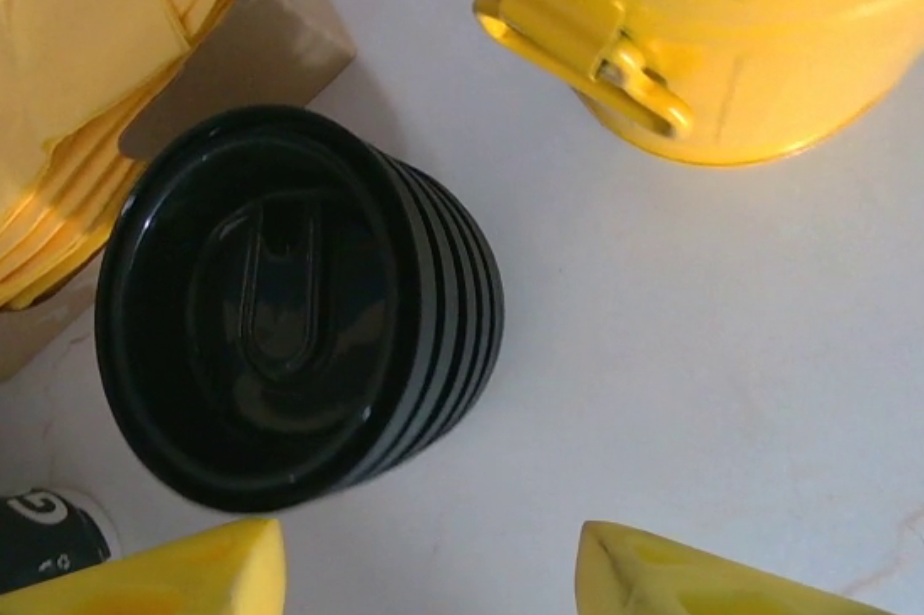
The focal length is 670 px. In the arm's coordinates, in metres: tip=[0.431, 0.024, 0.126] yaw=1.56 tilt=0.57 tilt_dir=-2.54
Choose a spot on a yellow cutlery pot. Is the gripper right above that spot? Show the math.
Yellow cutlery pot: at (729, 48)
Where the gripper would land: (555, 427)
Offset right in the image: about 0.039 m
Offset up in the image: about 0.071 m
Image right, in the arm's axes = (cos(yaw), sin(yaw)) = (cos(1.56), sin(1.56)) = (0.011, 1.000)
Image up, in the arm's axes = (-sin(yaw), cos(yaw)) = (-1.000, 0.011)
Move = offset right * image right + offset up * image up = 0.039 * (0.011, 1.000) + 0.071 * (-1.000, 0.011) = (-0.071, 0.040) m
Goal = tip + move = (0.431, 0.024) + (-0.071, 0.040) = (0.360, 0.064) m
Length of the move = sqrt((-0.071)^2 + 0.040^2) = 0.081 m
Lined up (within 0.02 m)? 0.081 >= 0.02, so no
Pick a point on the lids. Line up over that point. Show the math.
Lids: at (290, 326)
Where the gripper would land: (555, 427)
Offset right in the image: about -0.055 m
Offset up in the image: about 0.030 m
Image right, in the arm's axes = (cos(yaw), sin(yaw)) = (cos(1.56), sin(1.56)) = (0.011, 1.000)
Image up, in the arm's axes = (-sin(yaw), cos(yaw)) = (-1.000, 0.011)
Move = offset right * image right + offset up * image up = -0.055 * (0.011, 1.000) + 0.030 * (-1.000, 0.011) = (-0.031, -0.055) m
Goal = tip + move = (0.431, 0.024) + (-0.031, -0.055) = (0.400, -0.031) m
Length of the move = sqrt((-0.031)^2 + (-0.055)^2) = 0.063 m
Already lined up (within 0.02 m)? 0.063 >= 0.02, so no
